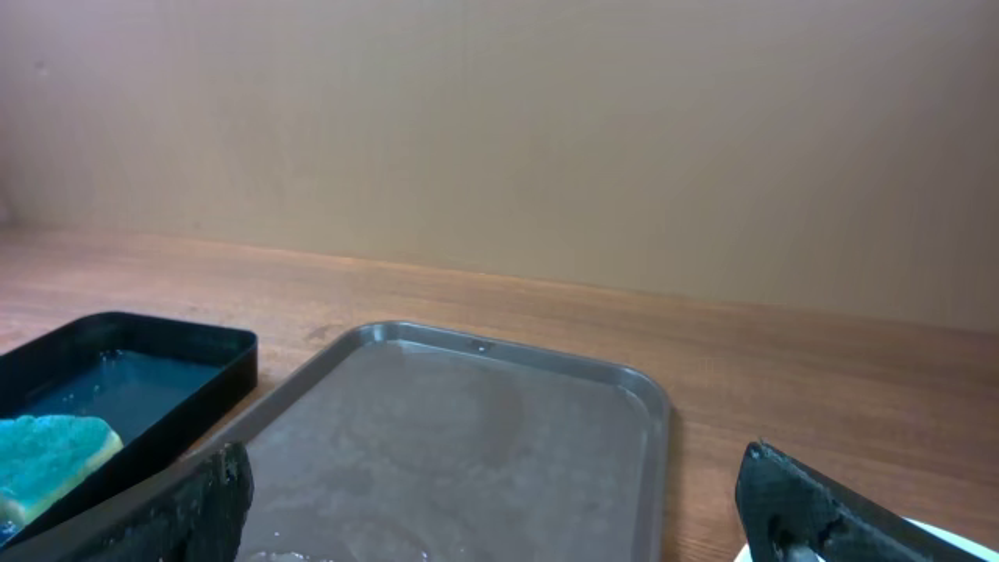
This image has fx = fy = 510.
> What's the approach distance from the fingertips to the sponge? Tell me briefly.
169 millimeters.
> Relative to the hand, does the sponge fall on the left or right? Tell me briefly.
Left.
